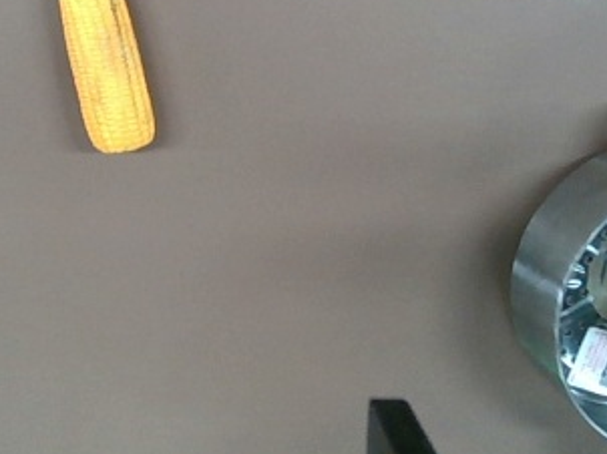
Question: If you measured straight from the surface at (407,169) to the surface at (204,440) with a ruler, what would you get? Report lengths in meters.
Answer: Roughly 0.280 m

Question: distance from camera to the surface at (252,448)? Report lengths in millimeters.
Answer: Roughly 678 mm

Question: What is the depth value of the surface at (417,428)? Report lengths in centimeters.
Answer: Roughly 14.1 cm

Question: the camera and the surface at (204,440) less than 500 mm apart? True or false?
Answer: False

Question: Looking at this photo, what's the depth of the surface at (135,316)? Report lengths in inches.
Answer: Roughly 24.4 in

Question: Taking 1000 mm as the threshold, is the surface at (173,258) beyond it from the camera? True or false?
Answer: False

